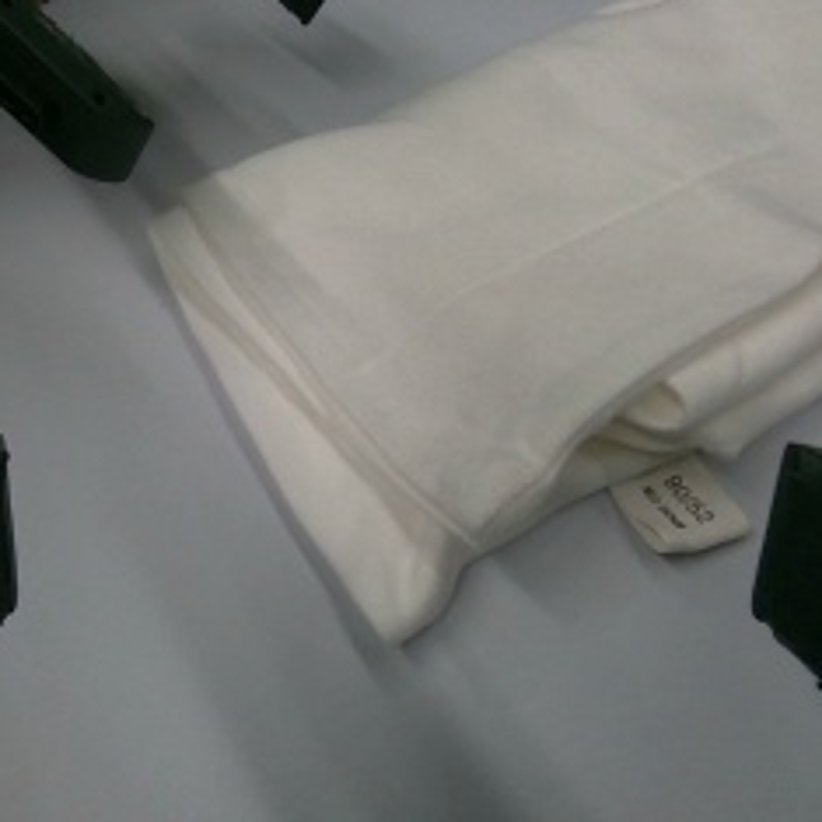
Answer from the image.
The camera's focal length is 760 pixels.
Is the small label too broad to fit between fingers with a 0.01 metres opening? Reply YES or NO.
YES
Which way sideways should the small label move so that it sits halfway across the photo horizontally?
Left
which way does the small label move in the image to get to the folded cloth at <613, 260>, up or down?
Up
